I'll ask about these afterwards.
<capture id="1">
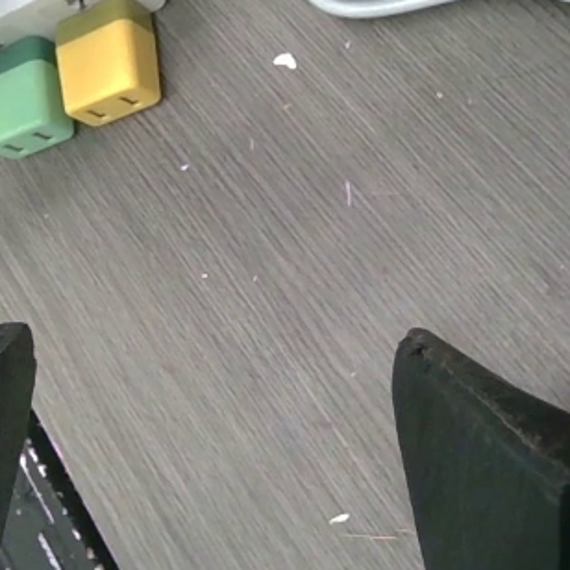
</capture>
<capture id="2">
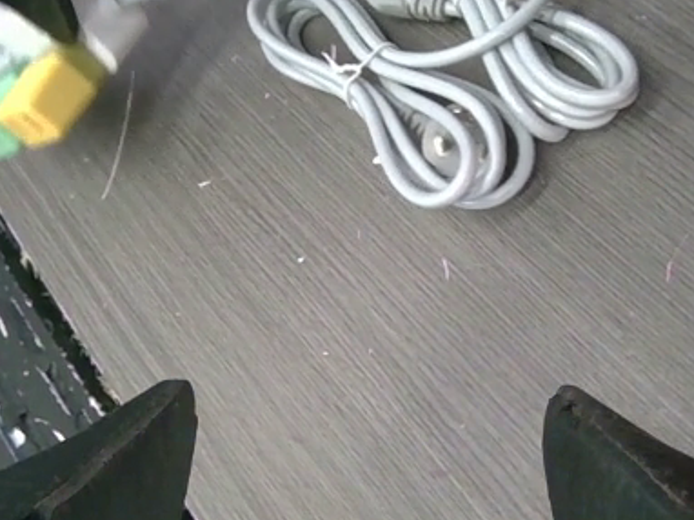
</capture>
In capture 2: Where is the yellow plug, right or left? Left.
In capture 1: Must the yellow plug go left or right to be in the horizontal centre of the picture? Right.
